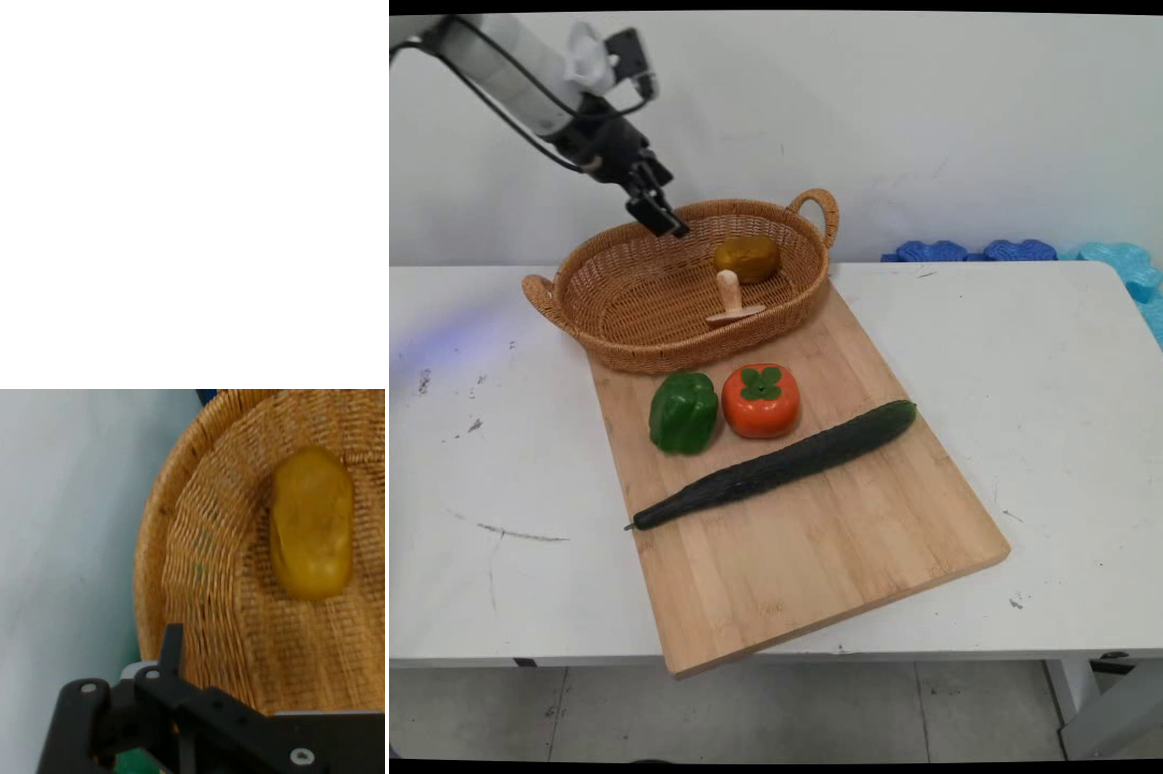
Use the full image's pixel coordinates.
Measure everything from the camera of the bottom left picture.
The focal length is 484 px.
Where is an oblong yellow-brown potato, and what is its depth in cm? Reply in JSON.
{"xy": [313, 524], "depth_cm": 25.8}
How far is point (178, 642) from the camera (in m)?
0.160
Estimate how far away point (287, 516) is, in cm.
26.3
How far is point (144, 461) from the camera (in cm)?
50.0
